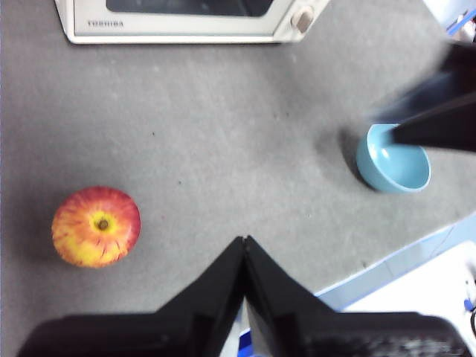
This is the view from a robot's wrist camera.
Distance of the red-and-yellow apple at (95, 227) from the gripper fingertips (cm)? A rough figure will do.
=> 21
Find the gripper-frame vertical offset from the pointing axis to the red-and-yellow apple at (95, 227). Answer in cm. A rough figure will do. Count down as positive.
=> 7
